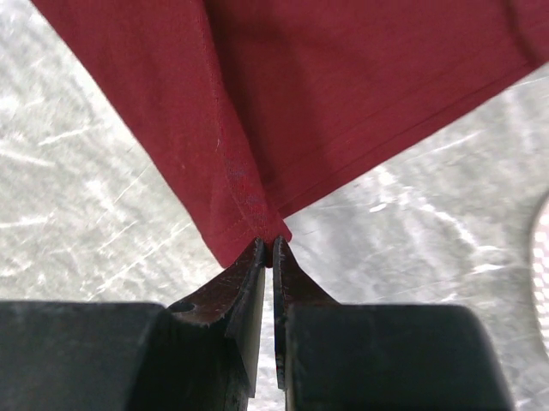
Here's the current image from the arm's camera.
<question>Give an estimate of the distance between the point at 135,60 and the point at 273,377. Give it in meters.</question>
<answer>0.188</answer>
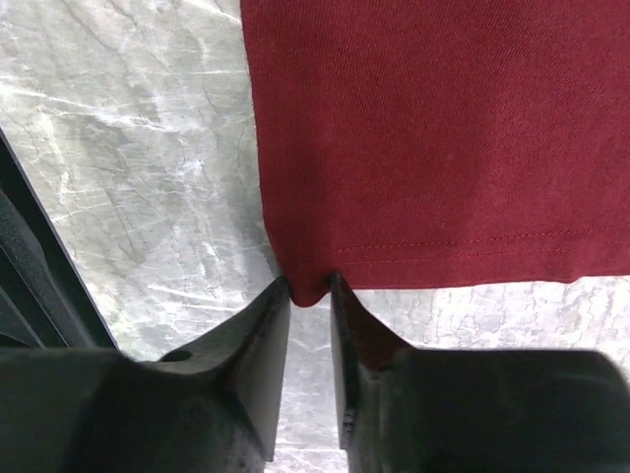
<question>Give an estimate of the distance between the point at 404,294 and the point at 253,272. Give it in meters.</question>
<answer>0.063</answer>
